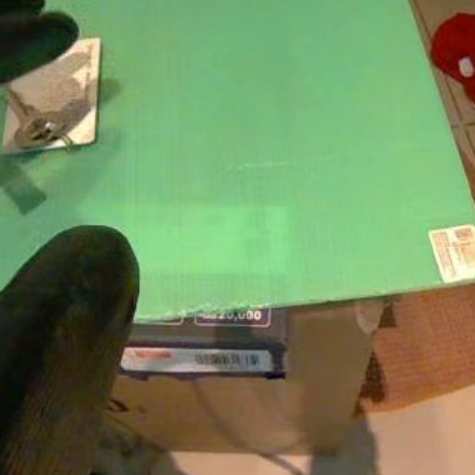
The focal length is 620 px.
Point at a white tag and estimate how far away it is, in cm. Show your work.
Pixel: (461, 259)
Opposite edges: (451, 229), (468, 280)
Size in the image = sqrt((468 - 451)^2 + (280 - 229)^2) = 54 px
True size ≈ 2.6 cm
Depth = focal length * true size / size in the image = 620 * 2.6 / 54 = 29.9 cm
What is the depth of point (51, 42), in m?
0.29
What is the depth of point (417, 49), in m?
0.36
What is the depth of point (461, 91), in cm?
103.2
